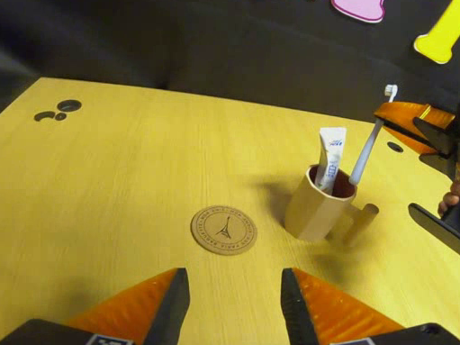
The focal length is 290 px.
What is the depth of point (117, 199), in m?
0.385
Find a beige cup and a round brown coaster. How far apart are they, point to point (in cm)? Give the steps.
Beige cup: pixel (316, 209), depth ≈ 36.7 cm
Round brown coaster: pixel (224, 230), depth ≈ 38.7 cm
Difference in the image plane ≈ 12.9 cm
Depth difference = 38.7 - 36.7 = 2.0 cm
Distance = √(difference in the image plane² + depth difference²) = √(12.9² + 2.0²) = 13.1 cm
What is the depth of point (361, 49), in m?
0.631
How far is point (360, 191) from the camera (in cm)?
53.1
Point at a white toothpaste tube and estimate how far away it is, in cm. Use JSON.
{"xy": [332, 135], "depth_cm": 36.3}
